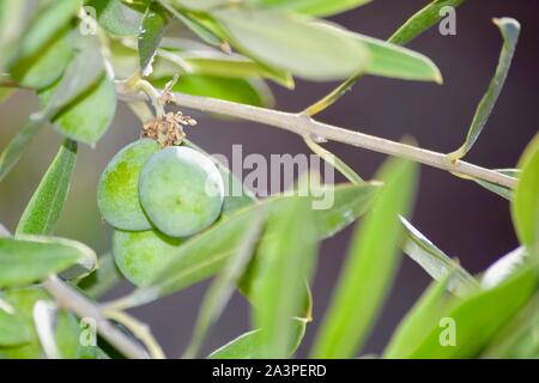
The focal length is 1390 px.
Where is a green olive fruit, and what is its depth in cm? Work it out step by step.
Position in the image: (181, 190)
Opposite edges: (165, 149), (197, 232)
Apparent span = √((197 - 165)² + (232 - 149)²) = 89 px
True span ≈ 1.8 cm
Depth = focal length × true span / apparent span = 1390 × 1.8 / 89 = 28.1 cm
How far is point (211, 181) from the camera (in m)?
0.288
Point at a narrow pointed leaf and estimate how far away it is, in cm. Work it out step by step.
Position in the image: (232, 231)
Opposite edges: (127, 301), (379, 186)
Apparent span = √((379 - 127)² + (301 - 186)²) = 277 px
True span ≈ 5.1 cm
Depth = focal length × true span / apparent span = 1390 × 5.1 / 277 = 25.6 cm
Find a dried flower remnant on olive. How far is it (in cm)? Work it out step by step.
Position in the image: (168, 128)
Opposite edges: (140, 135), (195, 122)
Apparent span = √((195 - 140)² + (135 - 122)²) = 57 px
True span ≈ 1.3 cm
Depth = focal length × true span / apparent span = 1390 × 1.3 / 57 = 31.7 cm
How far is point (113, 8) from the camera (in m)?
0.312
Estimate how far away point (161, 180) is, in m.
0.284
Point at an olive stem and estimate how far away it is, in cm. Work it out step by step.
Position in the image: (333, 133)
Opposite edges: (117, 86), (516, 180)
Apparent span = √((516 - 117)² + (180 - 86)²) = 410 px
True span ≈ 9.0 cm
Depth = focal length × true span / apparent span = 1390 × 9.0 / 410 = 30.5 cm
